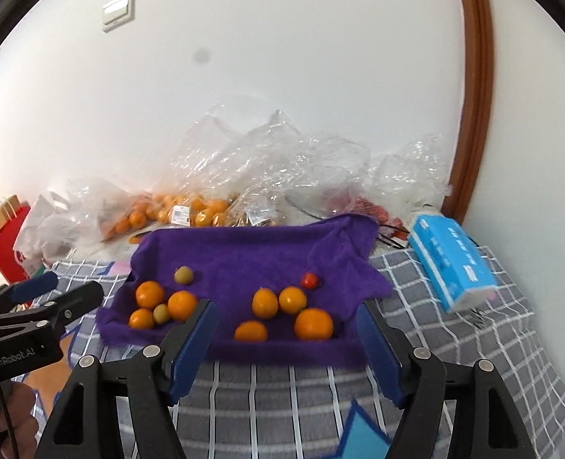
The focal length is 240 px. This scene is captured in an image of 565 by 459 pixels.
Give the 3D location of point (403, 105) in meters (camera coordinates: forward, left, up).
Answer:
(0.418, -0.257, 0.269)

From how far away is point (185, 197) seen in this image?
0.454 meters

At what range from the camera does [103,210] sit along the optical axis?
37.5cm

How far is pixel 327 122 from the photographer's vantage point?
0.449 metres

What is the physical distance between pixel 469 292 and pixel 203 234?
0.406 metres

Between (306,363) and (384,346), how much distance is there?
0.182 metres

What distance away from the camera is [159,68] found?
36.4 cm

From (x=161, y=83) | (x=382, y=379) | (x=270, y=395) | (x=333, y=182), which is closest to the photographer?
(x=382, y=379)

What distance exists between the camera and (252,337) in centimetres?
23.6

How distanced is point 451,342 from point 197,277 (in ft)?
1.200

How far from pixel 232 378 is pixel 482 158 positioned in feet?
2.139

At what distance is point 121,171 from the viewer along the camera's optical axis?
48.7 centimetres

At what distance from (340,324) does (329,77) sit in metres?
0.432

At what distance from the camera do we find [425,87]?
1.273 feet

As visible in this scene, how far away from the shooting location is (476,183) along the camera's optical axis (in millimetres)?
442

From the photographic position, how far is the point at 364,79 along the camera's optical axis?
0.393m

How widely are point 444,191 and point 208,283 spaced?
1.507 ft

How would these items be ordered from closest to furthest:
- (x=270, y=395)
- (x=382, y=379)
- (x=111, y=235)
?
1. (x=382, y=379)
2. (x=270, y=395)
3. (x=111, y=235)

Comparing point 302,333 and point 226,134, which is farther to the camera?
point 226,134

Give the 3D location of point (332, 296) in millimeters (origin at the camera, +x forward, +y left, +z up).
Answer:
(303, -65, -88)

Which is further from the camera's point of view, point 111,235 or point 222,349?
point 111,235

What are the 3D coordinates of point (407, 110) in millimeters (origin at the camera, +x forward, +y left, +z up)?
(423, -268, 261)

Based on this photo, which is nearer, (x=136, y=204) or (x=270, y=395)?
(x=270, y=395)
